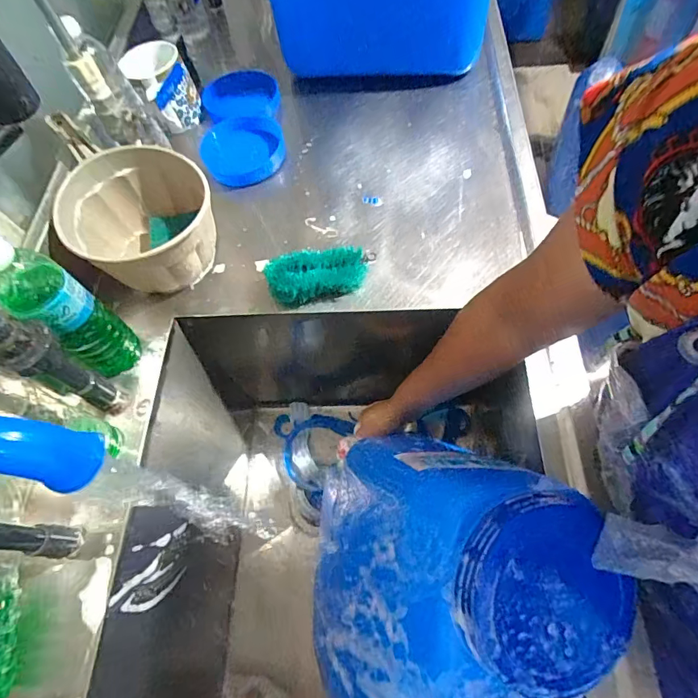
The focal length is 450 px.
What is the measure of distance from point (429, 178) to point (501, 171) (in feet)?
0.33

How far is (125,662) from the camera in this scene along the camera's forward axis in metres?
0.69

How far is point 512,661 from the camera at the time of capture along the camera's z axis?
28.2 centimetres

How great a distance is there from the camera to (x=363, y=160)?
25.92 inches

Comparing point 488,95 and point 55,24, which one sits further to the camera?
point 488,95

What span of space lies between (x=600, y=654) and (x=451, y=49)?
31.55 inches

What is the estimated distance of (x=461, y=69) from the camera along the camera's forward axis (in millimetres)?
714

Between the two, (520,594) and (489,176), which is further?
(489,176)

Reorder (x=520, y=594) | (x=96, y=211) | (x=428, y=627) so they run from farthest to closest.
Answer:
1. (x=96, y=211)
2. (x=428, y=627)
3. (x=520, y=594)

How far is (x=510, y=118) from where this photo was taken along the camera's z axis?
0.67m

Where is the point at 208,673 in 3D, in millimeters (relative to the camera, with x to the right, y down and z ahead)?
(-214, 497, 717)

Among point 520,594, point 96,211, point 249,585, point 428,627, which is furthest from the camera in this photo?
point 249,585

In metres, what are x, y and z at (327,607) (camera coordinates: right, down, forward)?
(-0.023, 0.290, 0.518)

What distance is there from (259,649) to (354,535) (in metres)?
0.44

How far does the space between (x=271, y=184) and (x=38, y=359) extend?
387 millimetres

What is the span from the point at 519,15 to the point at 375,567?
262.2 cm

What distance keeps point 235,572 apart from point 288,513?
132mm

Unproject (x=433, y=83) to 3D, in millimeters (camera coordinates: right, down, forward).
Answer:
(139, -438, 721)

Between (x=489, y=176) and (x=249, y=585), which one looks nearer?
(x=489, y=176)

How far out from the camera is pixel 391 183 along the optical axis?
0.64m

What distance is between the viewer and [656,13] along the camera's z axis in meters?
1.66

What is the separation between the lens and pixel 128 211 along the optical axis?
613 mm

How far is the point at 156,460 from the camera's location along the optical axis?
0.81 m
